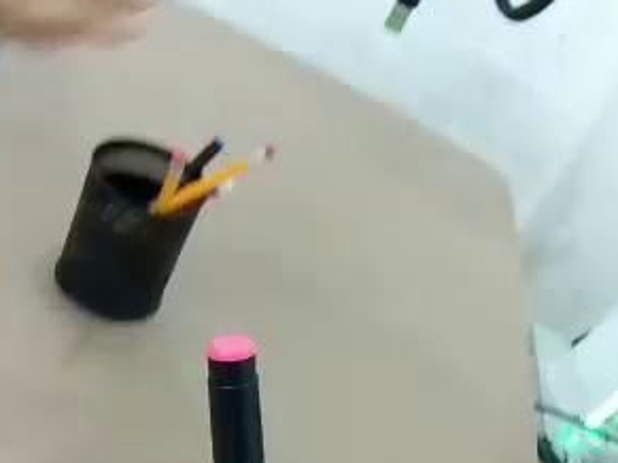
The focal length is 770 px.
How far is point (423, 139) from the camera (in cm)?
98.9
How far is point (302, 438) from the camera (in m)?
0.515
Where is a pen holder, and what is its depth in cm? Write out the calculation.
Location: (128, 230)
Opposite edges: (100, 316), (157, 146)
Apparent span = sqrt((157 - 100)**2 + (316 - 146)**2) = 179 px
Real span ~ 12.2 cm
Distance from the camera = focal length * real span / apparent span = 770 * 12.2 / 179 = 52.5 cm
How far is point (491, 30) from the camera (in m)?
1.716
